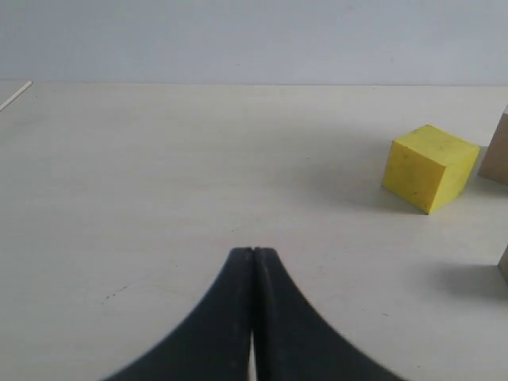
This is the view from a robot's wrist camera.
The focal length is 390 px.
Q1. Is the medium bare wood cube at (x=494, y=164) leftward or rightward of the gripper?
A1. right

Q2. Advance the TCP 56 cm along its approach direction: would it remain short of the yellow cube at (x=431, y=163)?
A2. no

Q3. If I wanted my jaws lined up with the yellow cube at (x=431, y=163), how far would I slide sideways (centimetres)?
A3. 16.8 cm right

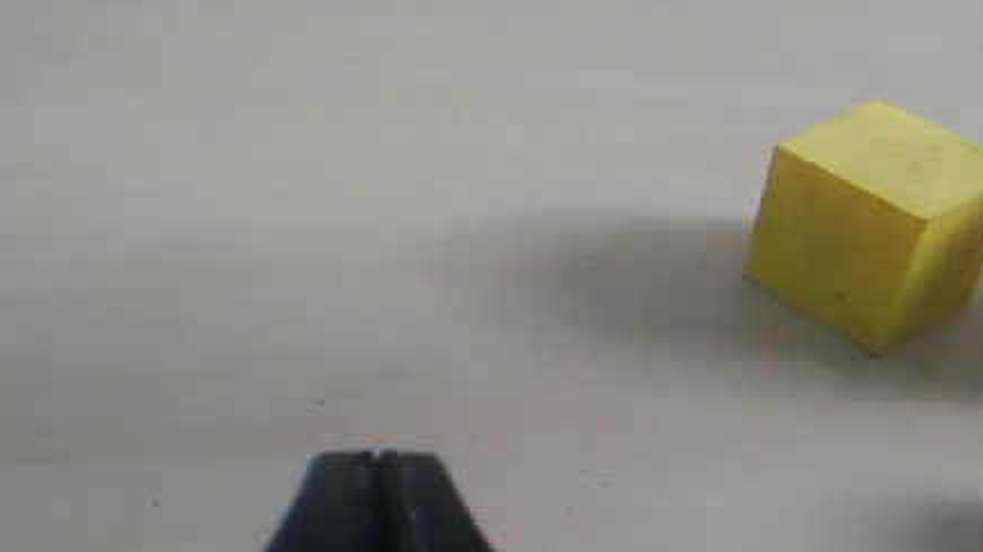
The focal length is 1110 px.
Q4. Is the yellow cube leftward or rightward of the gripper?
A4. right

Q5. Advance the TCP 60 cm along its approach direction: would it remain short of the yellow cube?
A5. no

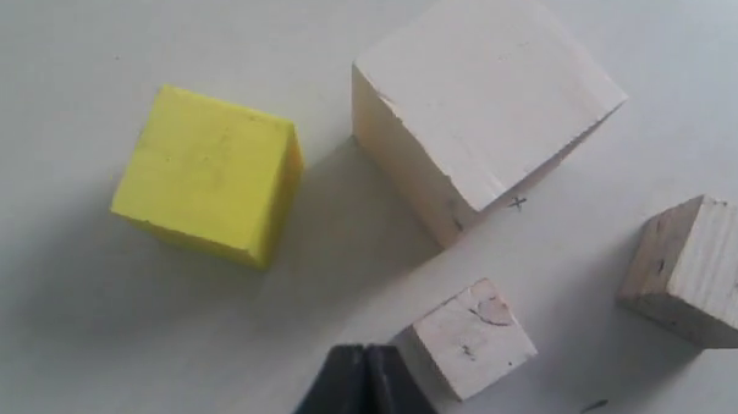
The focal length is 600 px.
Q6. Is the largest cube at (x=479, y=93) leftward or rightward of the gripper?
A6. right

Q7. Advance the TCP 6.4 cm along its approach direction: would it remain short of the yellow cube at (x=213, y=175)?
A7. yes

